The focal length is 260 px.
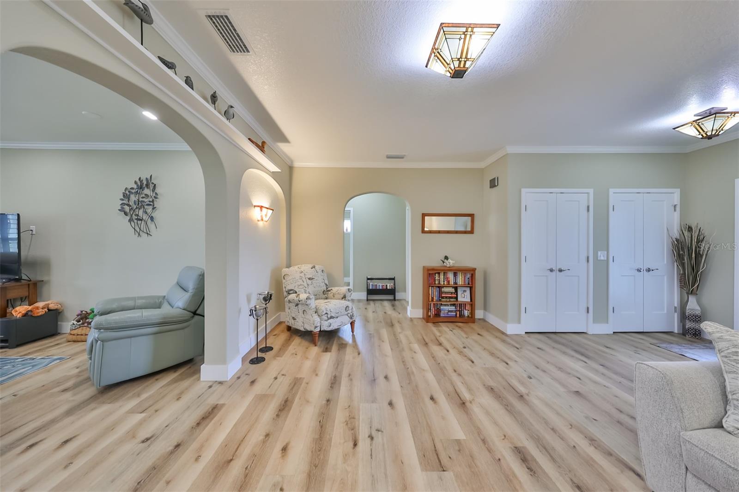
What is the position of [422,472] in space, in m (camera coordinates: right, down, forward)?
(0.30, 1.30, 1.51)

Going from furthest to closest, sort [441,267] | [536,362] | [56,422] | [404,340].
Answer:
1. [441,267]
2. [404,340]
3. [536,362]
4. [56,422]

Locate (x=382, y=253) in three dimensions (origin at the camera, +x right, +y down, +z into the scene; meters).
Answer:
(0.32, 0.19, 6.50)

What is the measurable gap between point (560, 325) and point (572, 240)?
1.28m

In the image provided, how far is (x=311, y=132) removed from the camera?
3355mm

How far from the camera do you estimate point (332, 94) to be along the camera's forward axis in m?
2.48

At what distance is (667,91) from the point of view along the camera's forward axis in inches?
95.7

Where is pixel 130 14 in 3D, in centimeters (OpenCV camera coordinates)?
(-136, -132, 151)

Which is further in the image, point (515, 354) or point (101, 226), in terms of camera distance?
point (101, 226)

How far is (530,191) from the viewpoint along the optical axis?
3.93 m

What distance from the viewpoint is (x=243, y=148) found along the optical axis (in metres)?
2.77

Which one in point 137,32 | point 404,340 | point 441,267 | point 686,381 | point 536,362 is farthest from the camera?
point 441,267

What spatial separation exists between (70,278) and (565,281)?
23.6 ft

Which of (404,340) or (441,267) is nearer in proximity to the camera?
(404,340)

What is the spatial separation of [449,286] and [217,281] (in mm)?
3476

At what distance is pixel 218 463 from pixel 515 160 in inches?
183

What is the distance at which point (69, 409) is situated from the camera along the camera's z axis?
206cm

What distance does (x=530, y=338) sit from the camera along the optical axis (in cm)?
371

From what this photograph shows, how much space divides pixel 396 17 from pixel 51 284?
5.53 metres

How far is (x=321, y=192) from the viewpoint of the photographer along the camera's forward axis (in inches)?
184

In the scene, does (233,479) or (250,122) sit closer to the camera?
(233,479)

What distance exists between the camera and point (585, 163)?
393cm

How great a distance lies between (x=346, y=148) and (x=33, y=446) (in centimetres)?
399
